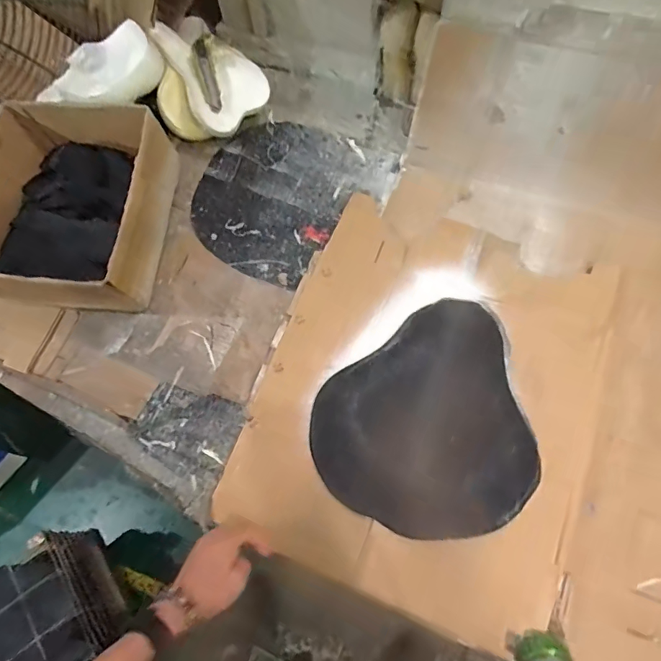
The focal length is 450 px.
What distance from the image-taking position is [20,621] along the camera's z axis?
1.025 meters

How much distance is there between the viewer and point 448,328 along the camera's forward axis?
28.56 inches

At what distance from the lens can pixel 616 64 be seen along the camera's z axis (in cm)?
69.2

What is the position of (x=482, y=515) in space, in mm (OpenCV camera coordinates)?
(203, 246, 597)

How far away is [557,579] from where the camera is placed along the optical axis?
567 millimetres

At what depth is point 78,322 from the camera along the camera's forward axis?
2.606ft

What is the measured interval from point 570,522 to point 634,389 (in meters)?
0.222

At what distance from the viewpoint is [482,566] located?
57.2cm

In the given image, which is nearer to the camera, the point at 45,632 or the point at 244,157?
the point at 244,157

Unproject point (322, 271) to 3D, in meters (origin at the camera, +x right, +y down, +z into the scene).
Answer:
(-0.013, -0.105, 0.796)

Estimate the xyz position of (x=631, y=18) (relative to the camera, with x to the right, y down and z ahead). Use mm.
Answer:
(436, -453, 651)

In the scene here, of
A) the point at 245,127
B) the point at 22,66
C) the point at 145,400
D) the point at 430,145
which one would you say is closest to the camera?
the point at 145,400

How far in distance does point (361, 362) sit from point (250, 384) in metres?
0.186

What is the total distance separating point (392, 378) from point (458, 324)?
0.465ft

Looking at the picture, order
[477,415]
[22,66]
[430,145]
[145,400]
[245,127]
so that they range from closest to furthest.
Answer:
[477,415] → [145,400] → [430,145] → [245,127] → [22,66]

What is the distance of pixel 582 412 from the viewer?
25.67 inches

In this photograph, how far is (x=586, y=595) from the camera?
1.854 feet

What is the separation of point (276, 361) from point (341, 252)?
0.230m

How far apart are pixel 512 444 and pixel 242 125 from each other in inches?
31.05

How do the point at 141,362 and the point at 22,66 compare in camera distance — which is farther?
the point at 22,66

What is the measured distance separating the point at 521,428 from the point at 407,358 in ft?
0.631

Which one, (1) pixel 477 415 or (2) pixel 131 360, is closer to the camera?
(1) pixel 477 415

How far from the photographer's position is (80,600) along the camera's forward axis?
108.9 centimetres
